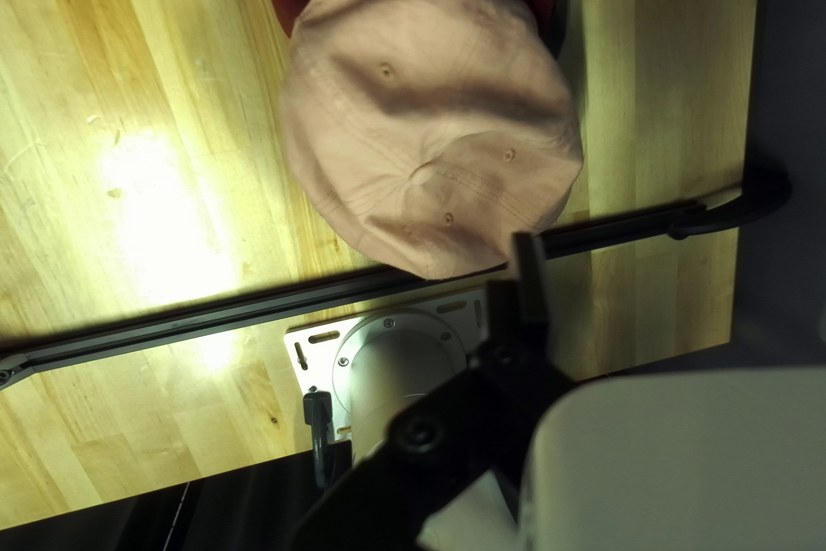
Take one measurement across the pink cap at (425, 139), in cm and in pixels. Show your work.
Actual size ~ 17.6 cm
Edge pixels: (284, 139), (579, 139)
Size in pixels = 579 - 284 = 295 px
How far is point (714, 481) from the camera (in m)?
0.063
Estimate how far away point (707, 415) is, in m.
0.071
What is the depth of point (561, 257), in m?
0.510
